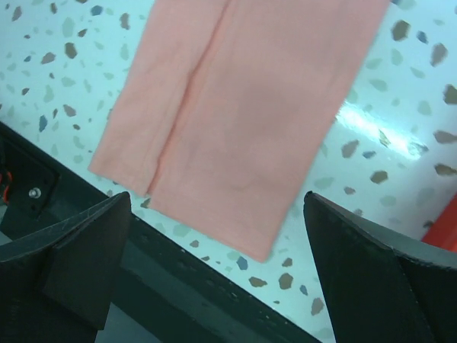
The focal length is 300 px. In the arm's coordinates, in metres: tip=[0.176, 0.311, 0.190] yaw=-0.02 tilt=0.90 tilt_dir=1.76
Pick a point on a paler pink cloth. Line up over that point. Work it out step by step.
Paler pink cloth: pixel (246, 65)
Where the gripper would land: (259, 180)
Gap right in the picture ≈ -0.012 m
Gap up in the picture ≈ 0.121 m
Picture right, in the arm's axes = (cos(yaw), sin(yaw)) = (cos(-0.02), sin(-0.02)) = (1.000, -0.020)
Picture up, in the arm's axes = (-sin(yaw), cos(yaw)) = (0.020, 1.000)
Move = gap right * picture right + gap up * picture up = -0.012 * (1.000, -0.020) + 0.121 * (0.020, 1.000) = (-0.010, 0.121) m
Target = tip + move = (0.176, 0.311) + (-0.010, 0.121) = (0.166, 0.432) m
Length of the move = sqrt((-0.010)^2 + 0.121^2) = 0.121 m
Lined up to begin with (within 0.02 m)? 0.121 >= 0.02, so no
